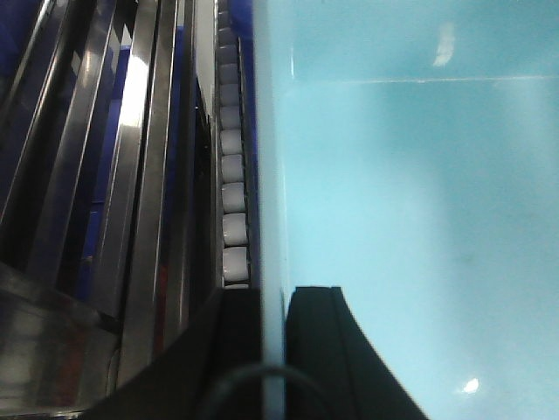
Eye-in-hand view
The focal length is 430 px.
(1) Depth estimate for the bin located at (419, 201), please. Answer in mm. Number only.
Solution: 205
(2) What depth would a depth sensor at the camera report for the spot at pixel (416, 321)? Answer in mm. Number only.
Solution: 204
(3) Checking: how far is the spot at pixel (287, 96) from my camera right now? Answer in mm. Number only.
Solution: 250
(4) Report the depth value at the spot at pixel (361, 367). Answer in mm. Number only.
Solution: 77
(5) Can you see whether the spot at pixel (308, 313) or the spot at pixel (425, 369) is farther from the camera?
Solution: spot at pixel (425, 369)
